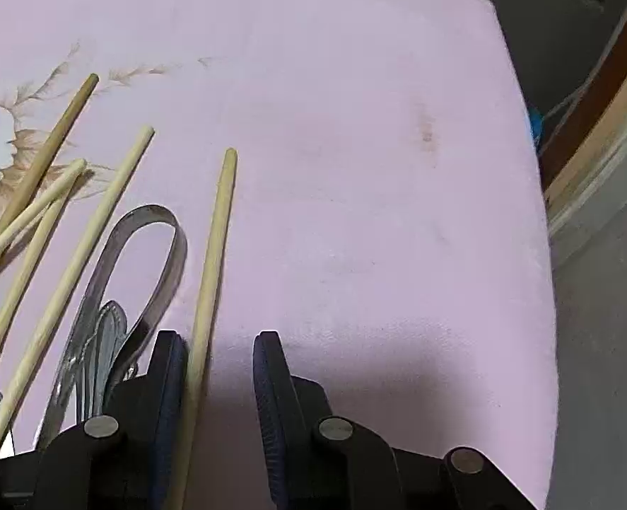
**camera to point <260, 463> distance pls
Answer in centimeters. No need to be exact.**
That's 11 cm.

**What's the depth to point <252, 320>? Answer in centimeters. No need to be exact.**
Close to 13 cm.

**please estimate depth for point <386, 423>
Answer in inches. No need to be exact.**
Approximately 5 in.

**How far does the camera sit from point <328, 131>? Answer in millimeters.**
Close to 172 mm.

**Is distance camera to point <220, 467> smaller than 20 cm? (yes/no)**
Yes

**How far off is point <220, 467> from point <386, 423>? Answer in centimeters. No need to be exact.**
Around 5 cm.

